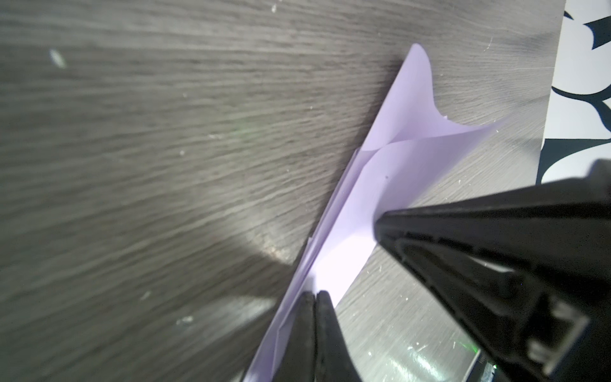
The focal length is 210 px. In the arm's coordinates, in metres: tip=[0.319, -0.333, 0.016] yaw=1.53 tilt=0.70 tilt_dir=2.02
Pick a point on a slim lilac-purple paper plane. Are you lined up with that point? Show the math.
Slim lilac-purple paper plane: at (380, 193)
Going straight down, the gripper lands at: (305, 301)
Error right in the picture ≈ 0.044 m
Error up in the picture ≈ 0.042 m
Picture right, in the arm's axes = (cos(yaw), sin(yaw)) = (cos(1.53), sin(1.53)) = (0.041, 0.999)
Picture up, in the arm's axes = (-sin(yaw), cos(yaw)) = (-0.999, 0.041)
Move = error right × picture right + error up × picture up = 0.044 × (0.041, 0.999) + 0.042 × (-0.999, 0.041) = (-0.040, 0.046) m
New position = tip + move = (0.319, -0.333) + (-0.040, 0.046) = (0.279, -0.287) m
Distance to move = √((-0.040)² + 0.046²) = 0.061 m
Lined up (within 0.02 m)? 0.061 ≥ 0.02, so no
